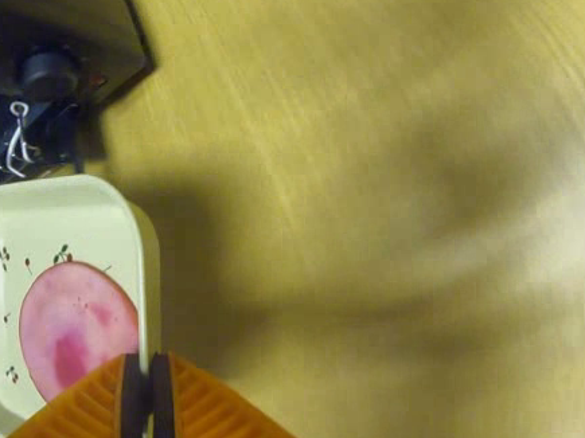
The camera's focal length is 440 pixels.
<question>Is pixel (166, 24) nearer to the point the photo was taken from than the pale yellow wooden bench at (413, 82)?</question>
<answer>no</answer>
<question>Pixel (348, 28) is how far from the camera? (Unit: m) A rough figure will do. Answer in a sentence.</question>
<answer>Along the camera's viewing axis, pixel (348, 28) is 0.22 m out.</answer>
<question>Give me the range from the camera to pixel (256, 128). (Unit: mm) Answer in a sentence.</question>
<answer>The depth of pixel (256, 128) is 251 mm.</answer>
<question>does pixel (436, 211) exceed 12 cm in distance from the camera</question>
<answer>yes</answer>
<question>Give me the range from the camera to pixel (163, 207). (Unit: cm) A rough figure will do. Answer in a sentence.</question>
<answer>In camera coordinates, pixel (163, 207) has a depth of 29 cm.</answer>
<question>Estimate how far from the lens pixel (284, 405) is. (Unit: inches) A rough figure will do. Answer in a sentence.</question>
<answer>The distance from the camera to pixel (284, 405) is 10 in.</answer>
